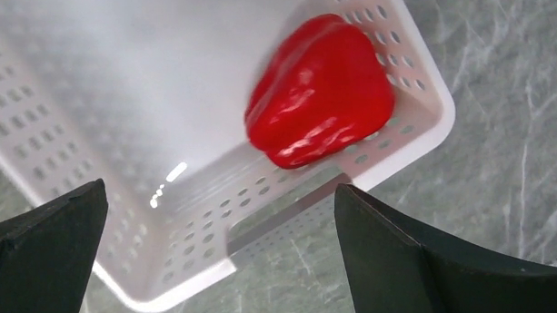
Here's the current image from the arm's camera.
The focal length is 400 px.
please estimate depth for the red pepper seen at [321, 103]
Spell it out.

Eight inches

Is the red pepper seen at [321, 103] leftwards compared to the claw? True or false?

False

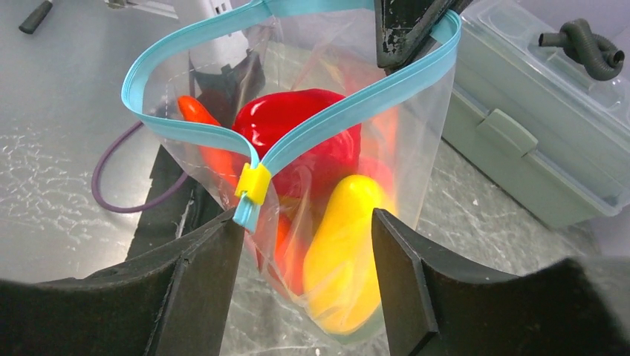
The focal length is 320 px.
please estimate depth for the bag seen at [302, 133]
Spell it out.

Five inches

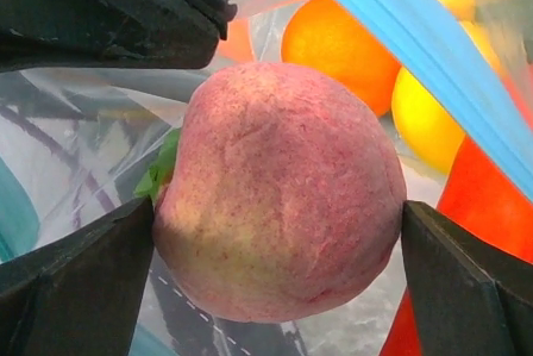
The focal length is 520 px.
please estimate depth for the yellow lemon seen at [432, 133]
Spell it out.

Ten inches

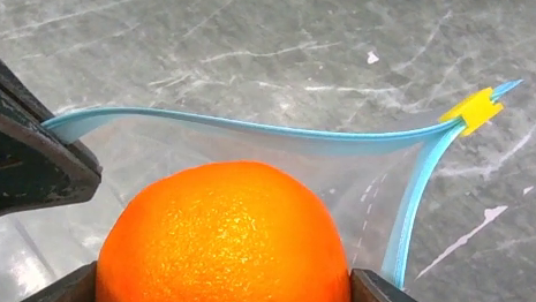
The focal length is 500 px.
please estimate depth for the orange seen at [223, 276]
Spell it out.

Five inches

